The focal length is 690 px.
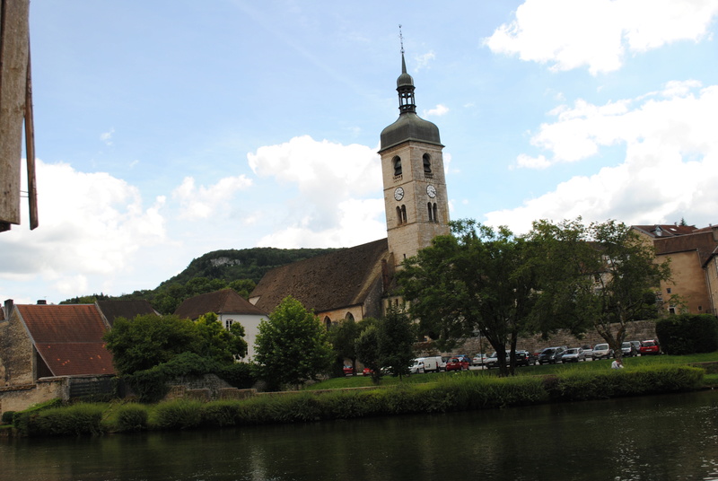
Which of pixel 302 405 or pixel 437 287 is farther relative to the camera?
pixel 437 287

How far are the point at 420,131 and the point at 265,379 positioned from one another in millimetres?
36736

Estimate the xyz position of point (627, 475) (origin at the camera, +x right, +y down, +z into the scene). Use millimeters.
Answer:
(5327, 4652, 13680)

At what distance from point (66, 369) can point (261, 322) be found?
13.6 meters

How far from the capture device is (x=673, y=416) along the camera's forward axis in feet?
72.8

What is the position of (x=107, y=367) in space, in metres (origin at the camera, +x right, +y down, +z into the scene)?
(-18.25, 9.21, 50.03)

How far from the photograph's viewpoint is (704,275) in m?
67.8

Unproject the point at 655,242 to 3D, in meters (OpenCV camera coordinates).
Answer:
(32.26, 0.24, 75.06)

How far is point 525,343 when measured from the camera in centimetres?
5772

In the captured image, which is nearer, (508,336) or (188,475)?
(188,475)

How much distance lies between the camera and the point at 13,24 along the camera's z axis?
18.8ft

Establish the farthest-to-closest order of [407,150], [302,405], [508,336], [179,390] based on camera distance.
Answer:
[407,150]
[508,336]
[179,390]
[302,405]

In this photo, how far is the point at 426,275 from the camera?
1838 inches

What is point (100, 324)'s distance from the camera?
2162 inches

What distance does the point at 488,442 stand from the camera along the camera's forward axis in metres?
20.2

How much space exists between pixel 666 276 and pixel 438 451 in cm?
2645

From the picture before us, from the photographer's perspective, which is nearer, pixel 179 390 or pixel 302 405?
pixel 302 405

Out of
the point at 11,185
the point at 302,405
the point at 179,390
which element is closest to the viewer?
the point at 11,185

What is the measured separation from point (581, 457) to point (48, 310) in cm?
4595

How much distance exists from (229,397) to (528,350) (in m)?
27.6

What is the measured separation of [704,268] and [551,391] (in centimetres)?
4216

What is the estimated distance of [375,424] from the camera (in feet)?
96.1

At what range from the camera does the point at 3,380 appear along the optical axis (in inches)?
1845
